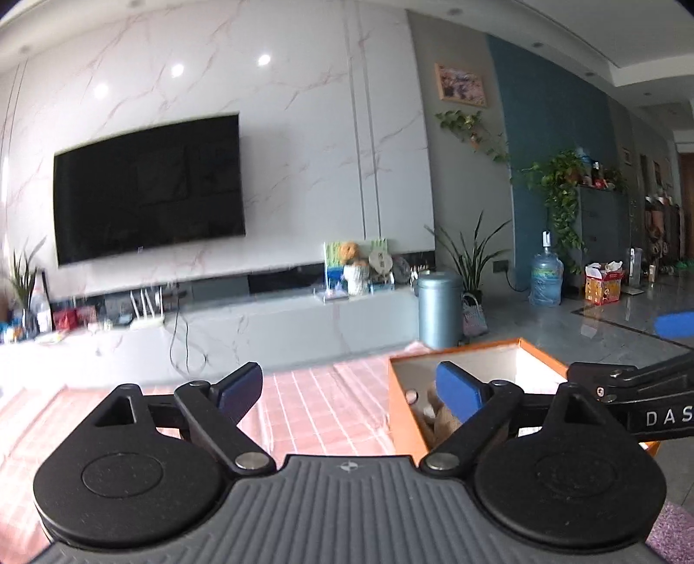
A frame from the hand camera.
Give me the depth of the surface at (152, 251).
Looks like 159 centimetres.
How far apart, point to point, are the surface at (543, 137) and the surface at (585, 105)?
About 107 centimetres, straight-line.
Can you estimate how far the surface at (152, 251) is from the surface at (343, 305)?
Straight line: 114 centimetres.
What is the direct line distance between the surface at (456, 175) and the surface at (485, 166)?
It comes to 28 centimetres.
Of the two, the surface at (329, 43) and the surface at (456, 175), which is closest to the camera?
Should be the surface at (329, 43).
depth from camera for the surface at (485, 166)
It's roughly 210 centimetres from the lens.
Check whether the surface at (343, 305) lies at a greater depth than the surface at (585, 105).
no
